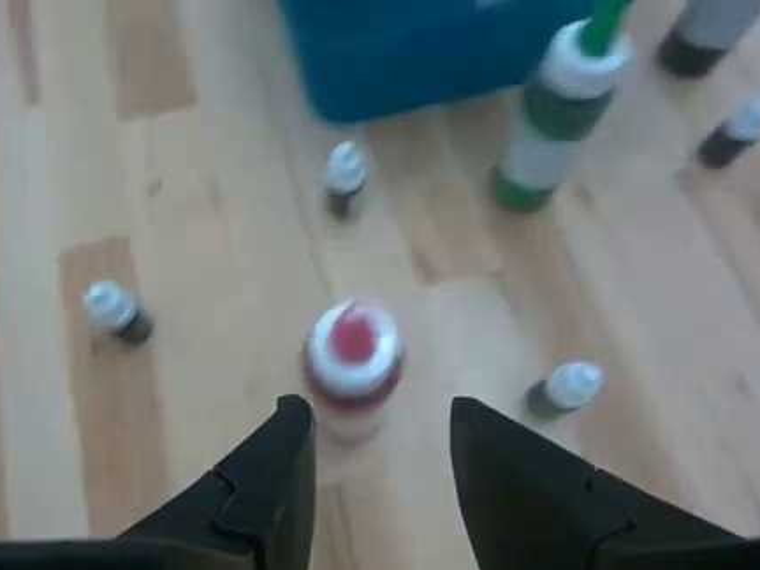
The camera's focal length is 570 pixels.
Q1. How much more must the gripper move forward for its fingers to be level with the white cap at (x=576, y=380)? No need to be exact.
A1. 0.11 metres

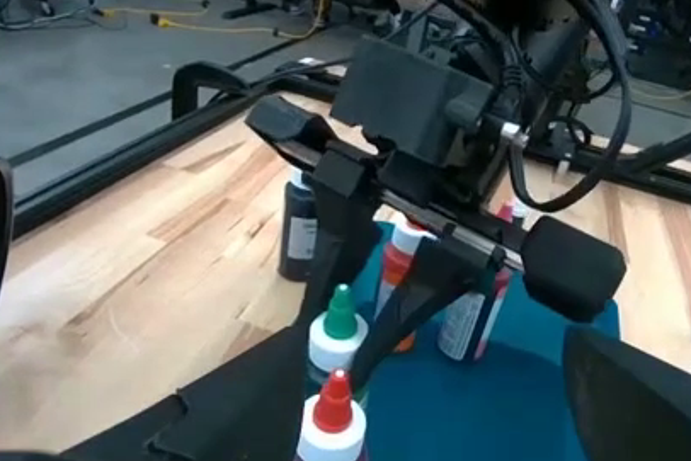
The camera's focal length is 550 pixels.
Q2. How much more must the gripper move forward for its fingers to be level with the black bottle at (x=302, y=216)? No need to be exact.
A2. 0.30 metres

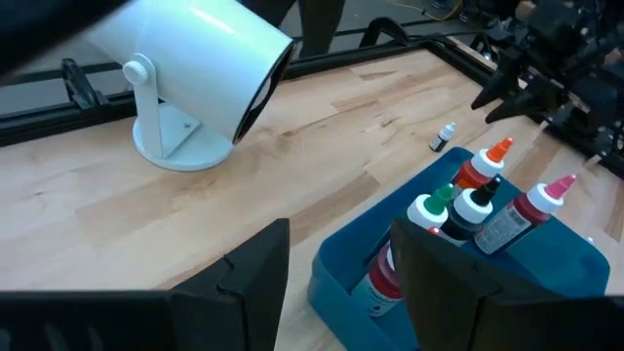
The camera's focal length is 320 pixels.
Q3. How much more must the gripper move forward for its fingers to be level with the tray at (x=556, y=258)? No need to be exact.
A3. 0.19 metres

